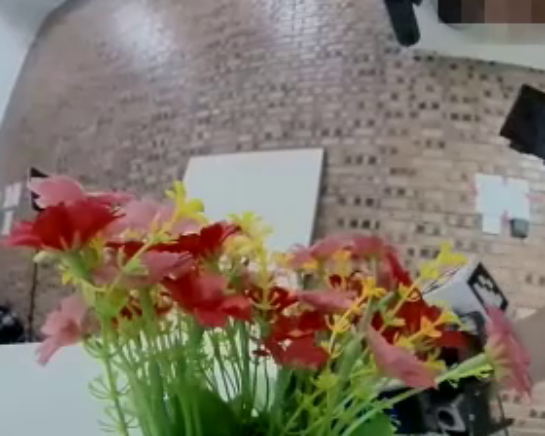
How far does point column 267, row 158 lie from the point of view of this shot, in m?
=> approximately 1.801 meters
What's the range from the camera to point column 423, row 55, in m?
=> approximately 1.776 meters
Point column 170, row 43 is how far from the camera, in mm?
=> approximately 2578 millimeters
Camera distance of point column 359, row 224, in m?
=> approximately 1.598 meters
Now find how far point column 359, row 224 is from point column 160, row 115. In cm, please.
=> approximately 177.1 centimeters
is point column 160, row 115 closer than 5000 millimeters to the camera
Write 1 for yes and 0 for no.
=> 1
